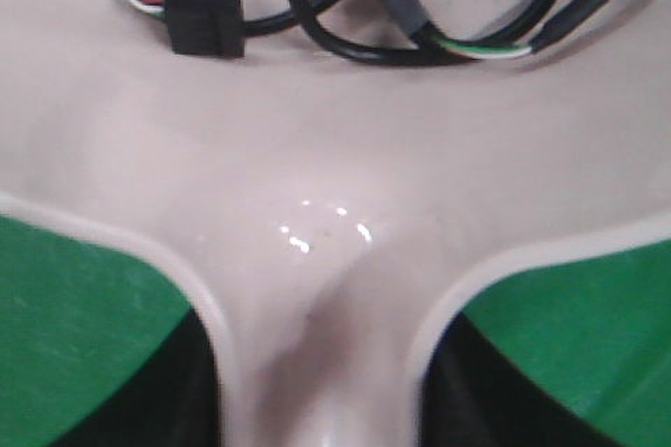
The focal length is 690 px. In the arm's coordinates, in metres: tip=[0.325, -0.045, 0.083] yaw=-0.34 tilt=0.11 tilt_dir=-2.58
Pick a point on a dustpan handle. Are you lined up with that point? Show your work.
Dustpan handle: at (315, 411)
Going straight down, the gripper lands at: (320, 327)
Error right in the image ~ 0.000 m
Error up in the image ~ 0.005 m (as if seen from straight overhead; perspective puts the point's pixel below the landing spot)
Image right, in the arm's axes = (cos(yaw), sin(yaw)) = (cos(-0.34), sin(-0.34)) = (0.943, -0.333)
Image up, in the arm's axes = (-sin(yaw), cos(yaw)) = (0.333, 0.943)
Move = error right * image right + error up * image up = 0.000 * (0.943, -0.333) + 0.005 * (0.333, 0.943) = (0.002, 0.005) m
Goal = tip + move = (0.325, -0.045) + (0.002, 0.005) = (0.327, -0.040) m
Distance to move = sqrt(0.002**2 + 0.005**2) = 0.005 m
Lined up (within 0.02 m)? 0.005 < 0.02, so yes
